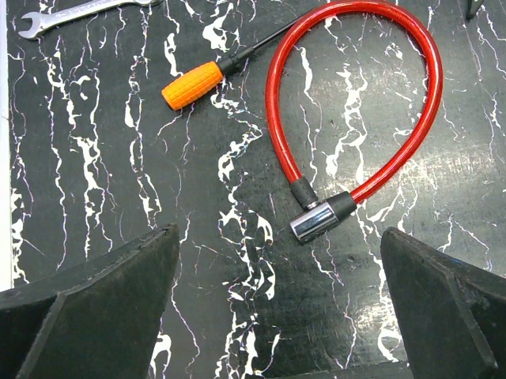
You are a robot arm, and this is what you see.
Which one is the hand closer to, the orange-handled screwdriver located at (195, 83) or the wrench?
orange-handled screwdriver

